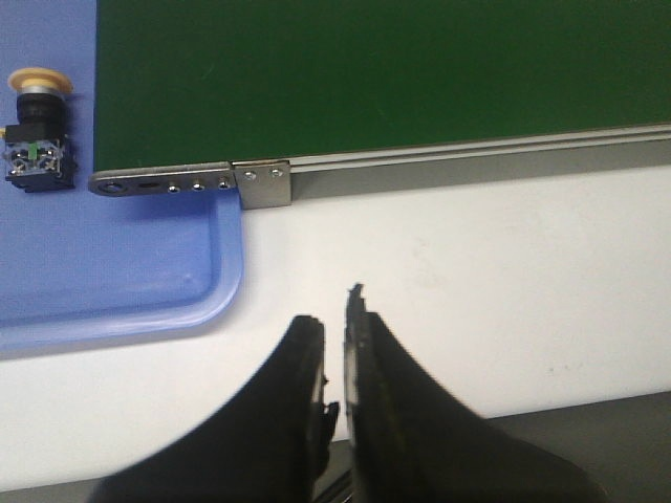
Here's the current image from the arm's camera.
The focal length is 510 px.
Query: between the spot at <363, 428> and the button @ <37, 130> which is further from camera
Answer absent if you can't see it.
Result: button @ <37, 130>
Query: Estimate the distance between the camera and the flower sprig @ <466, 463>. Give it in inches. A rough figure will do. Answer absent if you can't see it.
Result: absent
Query: is the camera less than 30in away from the green belt @ <377, 79>
Answer absent if you can't see it.
Result: Yes
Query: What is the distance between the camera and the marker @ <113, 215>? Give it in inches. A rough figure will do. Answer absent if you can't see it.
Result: absent
